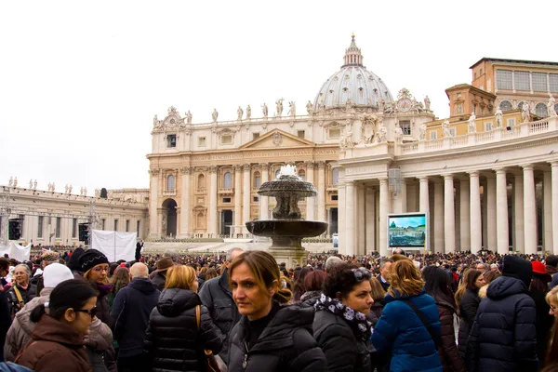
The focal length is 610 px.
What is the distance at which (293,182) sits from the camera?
1962 cm

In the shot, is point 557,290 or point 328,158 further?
point 328,158

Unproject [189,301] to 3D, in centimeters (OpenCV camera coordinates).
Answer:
(-83, 107, 561)

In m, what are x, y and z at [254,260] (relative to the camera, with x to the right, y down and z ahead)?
(-0.15, 0.46, 3.76)

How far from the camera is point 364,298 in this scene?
4.67 m

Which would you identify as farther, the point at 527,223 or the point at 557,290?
the point at 527,223

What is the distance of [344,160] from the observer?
38281mm

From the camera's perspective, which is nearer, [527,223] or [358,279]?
[358,279]

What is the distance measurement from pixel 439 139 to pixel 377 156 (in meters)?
3.78

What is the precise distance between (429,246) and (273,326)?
34.7m

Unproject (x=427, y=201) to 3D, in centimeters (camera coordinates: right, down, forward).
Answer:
(873, 90, 3591)

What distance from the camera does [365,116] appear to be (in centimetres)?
4525

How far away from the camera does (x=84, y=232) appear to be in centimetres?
3638

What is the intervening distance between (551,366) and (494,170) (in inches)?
1278

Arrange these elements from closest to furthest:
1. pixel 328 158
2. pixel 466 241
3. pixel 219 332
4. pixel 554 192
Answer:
pixel 219 332 → pixel 554 192 → pixel 466 241 → pixel 328 158

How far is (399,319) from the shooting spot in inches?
208

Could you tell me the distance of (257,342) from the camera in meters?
3.61

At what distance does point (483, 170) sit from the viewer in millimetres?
34188

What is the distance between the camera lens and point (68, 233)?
76250 mm

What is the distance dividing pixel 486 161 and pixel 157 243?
49927mm

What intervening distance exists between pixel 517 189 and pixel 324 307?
109ft

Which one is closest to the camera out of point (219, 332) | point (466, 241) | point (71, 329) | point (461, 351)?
point (71, 329)

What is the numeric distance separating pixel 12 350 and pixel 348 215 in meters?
33.7
